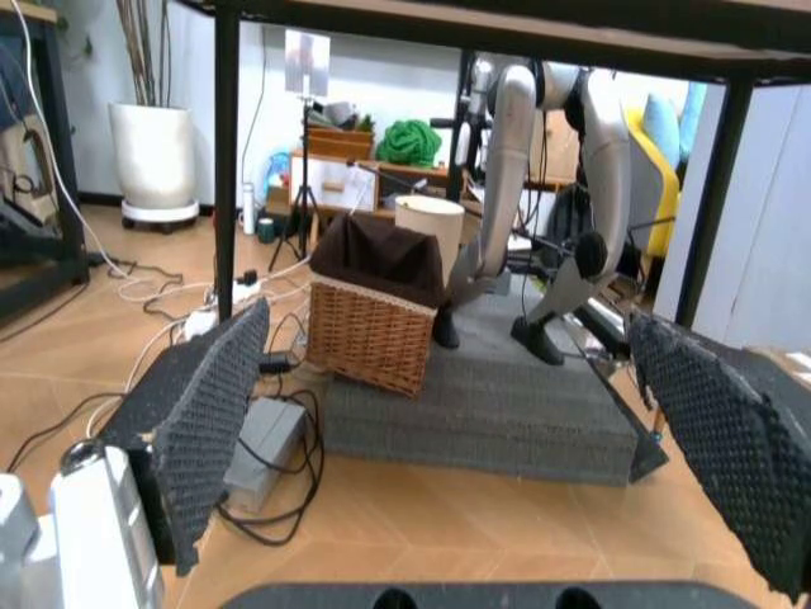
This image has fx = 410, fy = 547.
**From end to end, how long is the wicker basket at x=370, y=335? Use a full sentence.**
End to end, the wicker basket at x=370, y=335 spans about 28.5 centimeters.

